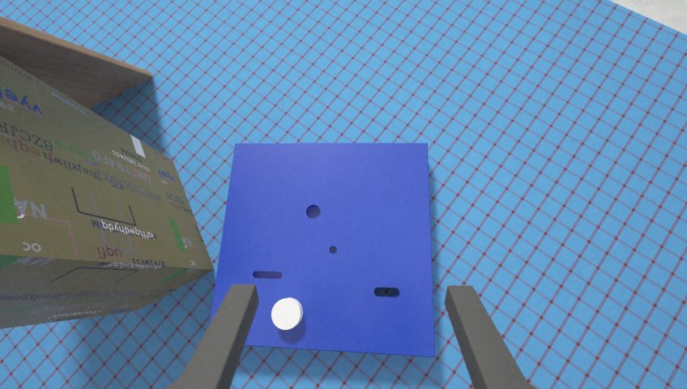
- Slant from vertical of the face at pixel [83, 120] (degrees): 0
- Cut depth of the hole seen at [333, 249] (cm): 0.4
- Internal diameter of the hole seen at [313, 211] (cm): 0.9
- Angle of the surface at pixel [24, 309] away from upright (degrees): 0
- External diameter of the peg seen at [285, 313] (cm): 1.7
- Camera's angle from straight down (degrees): 16
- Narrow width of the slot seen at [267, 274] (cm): 0.4
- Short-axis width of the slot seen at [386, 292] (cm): 0.5
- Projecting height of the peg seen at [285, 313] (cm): 0.7
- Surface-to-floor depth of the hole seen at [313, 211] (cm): 0.6
